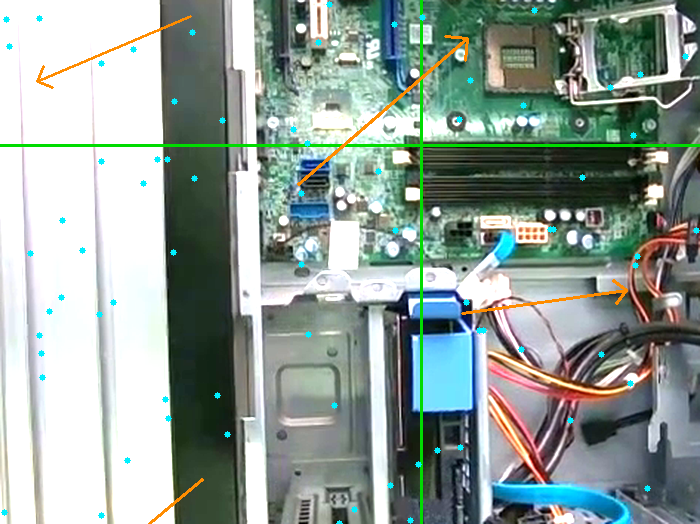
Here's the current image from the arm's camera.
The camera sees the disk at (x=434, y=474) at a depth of 7.7 inches.
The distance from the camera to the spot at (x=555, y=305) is 13.7 inches.
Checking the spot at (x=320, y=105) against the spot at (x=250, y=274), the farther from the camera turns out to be the spot at (x=320, y=105).
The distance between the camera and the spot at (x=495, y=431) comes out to 13.6 inches.
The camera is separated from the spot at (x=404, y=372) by 7.8 inches.
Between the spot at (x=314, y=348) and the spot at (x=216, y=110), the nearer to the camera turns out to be the spot at (x=216, y=110).
